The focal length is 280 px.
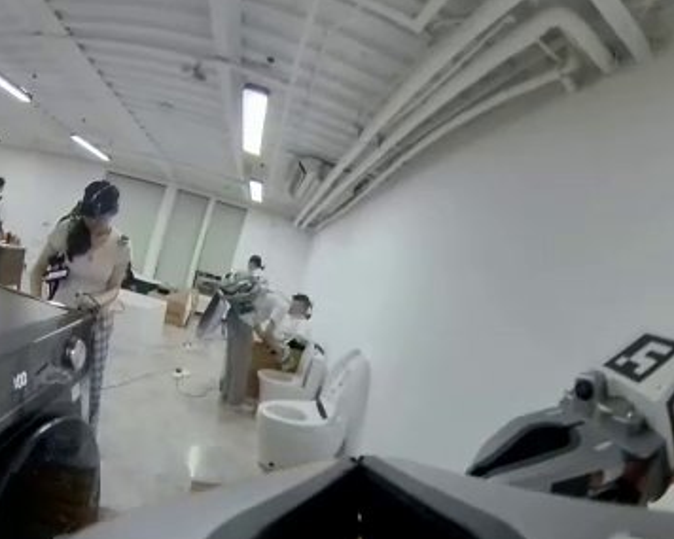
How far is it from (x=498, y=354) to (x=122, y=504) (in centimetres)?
202.6

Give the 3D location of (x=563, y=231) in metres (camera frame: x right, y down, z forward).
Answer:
(0.879, -0.180, 0.953)

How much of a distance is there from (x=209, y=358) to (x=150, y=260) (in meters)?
2.044

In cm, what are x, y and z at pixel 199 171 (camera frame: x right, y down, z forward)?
(-232.4, -173.3, 465.1)

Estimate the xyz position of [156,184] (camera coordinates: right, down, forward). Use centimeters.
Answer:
(-305.3, -153.4, 446.5)

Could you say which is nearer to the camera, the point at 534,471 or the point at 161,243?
the point at 534,471

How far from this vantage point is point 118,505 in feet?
3.144

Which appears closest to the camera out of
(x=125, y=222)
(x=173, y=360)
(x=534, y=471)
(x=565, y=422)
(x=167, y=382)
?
(x=534, y=471)

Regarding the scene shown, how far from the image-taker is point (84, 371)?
0.518 m

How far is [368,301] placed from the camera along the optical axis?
2.453 meters

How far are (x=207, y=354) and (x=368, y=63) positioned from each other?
3.908 meters

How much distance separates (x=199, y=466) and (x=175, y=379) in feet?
4.808

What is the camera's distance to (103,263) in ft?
4.217

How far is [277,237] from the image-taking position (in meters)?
4.733

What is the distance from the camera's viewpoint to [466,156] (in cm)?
174.6

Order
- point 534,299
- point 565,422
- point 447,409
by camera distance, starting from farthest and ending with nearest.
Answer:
point 447,409 → point 534,299 → point 565,422

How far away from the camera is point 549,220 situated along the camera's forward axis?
1026 mm

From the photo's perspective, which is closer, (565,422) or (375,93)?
(565,422)

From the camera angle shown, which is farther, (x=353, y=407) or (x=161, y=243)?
(x=161, y=243)

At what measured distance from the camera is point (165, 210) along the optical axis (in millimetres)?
4435

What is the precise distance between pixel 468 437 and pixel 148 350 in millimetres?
3744

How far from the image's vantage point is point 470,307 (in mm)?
1324

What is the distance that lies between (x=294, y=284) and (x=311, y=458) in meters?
3.196
